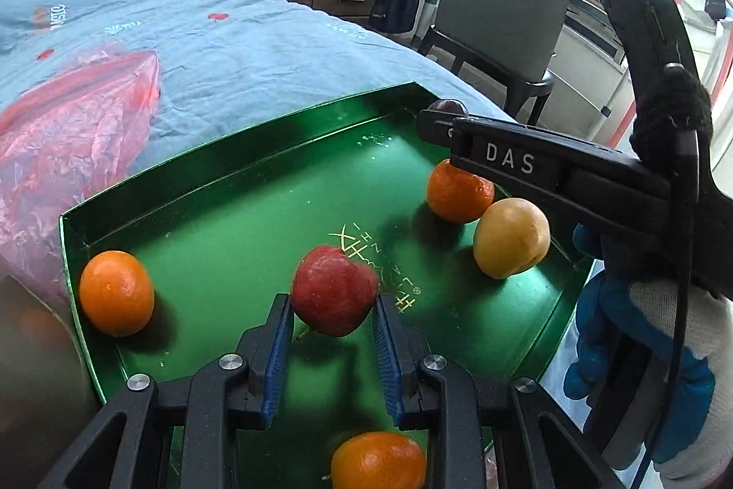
Horizontal move in the image needed to bring the smooth round orange at <116, 292> to the small red fruit at <332, 292>: right.
Horizontally in the image, the green tray at <220, 223> is, relative to the small red fruit at <332, 292>, to the left.
depth from camera, the smooth round orange at <116, 292> vs the green tray at <220, 223>: closer
the depth move for the small red fruit at <332, 292> to reach the green tray at <220, 223>, relative to the camera, is farther
